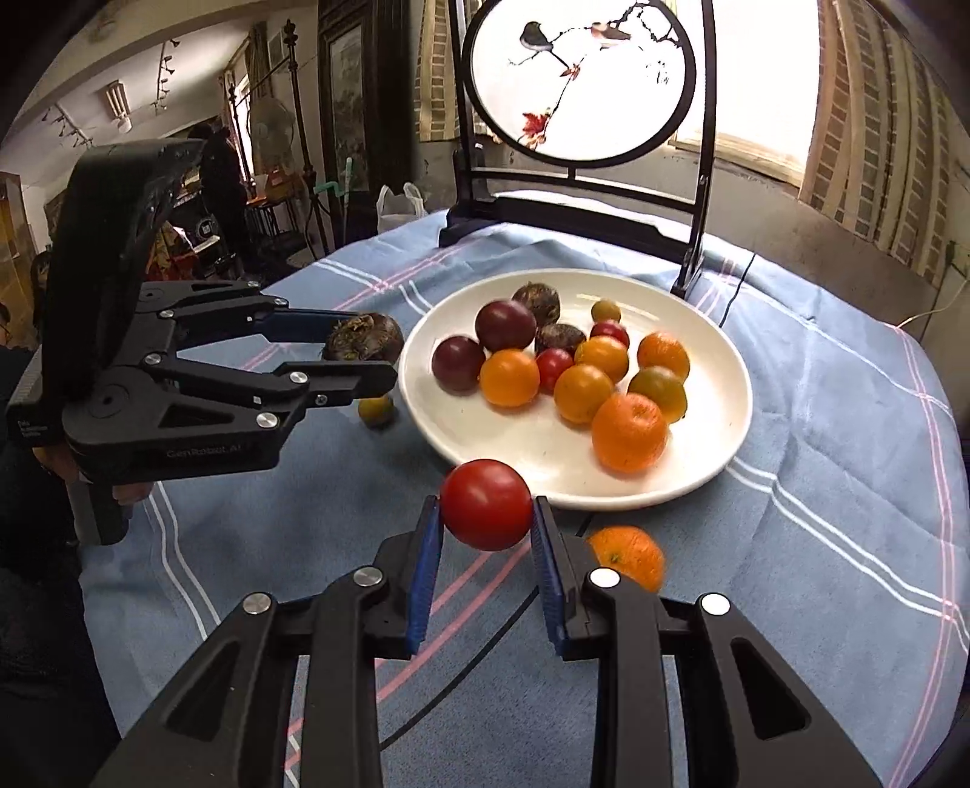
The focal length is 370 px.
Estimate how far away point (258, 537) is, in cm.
19.2
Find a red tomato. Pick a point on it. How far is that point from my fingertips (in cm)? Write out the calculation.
Where the fingertips would meet: at (490, 515), depth ~ 12.9 cm
Red tomato: at (487, 505), depth ~ 11.0 cm
Forward = object depth - fingertip depth = 11.0 - 12.9 = -1.9 cm
Right of the fingertips ~ -0.1 cm
Down from the fingertips ~ -0.9 cm
Total distance = sqrt(forward**2 + right**2 + down**2) = sqrt((-1.9)**2 + (-0.1)**2 + (-0.9)**2) = 2.1 cm
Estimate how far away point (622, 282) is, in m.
0.325
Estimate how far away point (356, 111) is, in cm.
117.5
